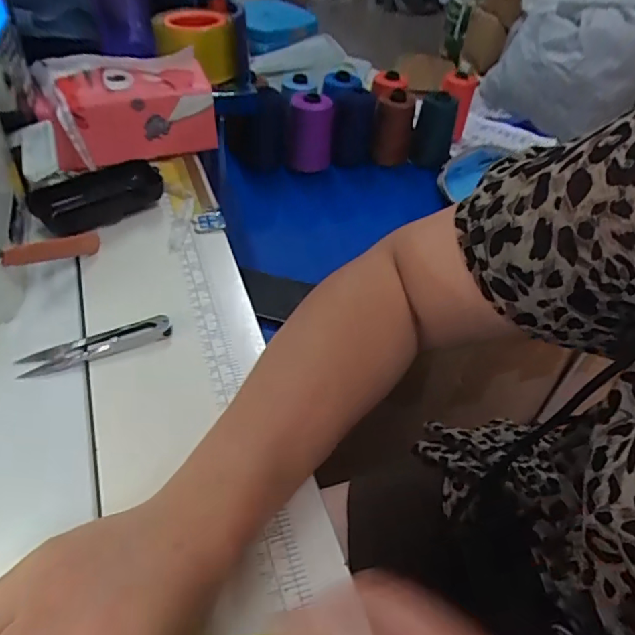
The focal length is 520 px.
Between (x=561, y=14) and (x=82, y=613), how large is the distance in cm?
199.8

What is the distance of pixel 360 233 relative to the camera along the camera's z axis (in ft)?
3.570

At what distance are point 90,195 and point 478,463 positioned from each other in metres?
0.430

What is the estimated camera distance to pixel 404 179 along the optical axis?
1030 mm

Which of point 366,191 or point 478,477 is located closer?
point 478,477

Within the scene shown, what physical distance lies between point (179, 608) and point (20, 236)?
1.089 feet

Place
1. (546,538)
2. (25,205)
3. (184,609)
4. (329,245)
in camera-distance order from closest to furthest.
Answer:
(184,609) < (546,538) < (25,205) < (329,245)

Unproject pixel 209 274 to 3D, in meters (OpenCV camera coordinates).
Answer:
(-0.089, -0.035, 0.430)

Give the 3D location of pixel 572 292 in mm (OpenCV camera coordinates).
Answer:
(133, -13, 272)

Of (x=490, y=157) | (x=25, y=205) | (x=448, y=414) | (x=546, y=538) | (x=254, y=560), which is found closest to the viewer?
(x=254, y=560)

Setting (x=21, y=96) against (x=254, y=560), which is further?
(x=21, y=96)

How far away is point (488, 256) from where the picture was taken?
0.962 feet

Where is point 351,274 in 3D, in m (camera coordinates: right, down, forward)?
(0.024, -0.029, 0.357)

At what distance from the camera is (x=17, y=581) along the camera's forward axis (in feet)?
0.717

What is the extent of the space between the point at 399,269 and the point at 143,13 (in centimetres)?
46.2

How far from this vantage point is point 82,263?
0.422 m

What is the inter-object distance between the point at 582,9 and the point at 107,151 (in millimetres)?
1751

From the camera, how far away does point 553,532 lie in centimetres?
33.2

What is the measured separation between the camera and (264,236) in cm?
96.5

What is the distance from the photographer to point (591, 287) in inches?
10.67

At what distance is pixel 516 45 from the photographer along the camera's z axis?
199.2cm

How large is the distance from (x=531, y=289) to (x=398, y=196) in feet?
2.705

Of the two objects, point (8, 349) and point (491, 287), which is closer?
point (491, 287)
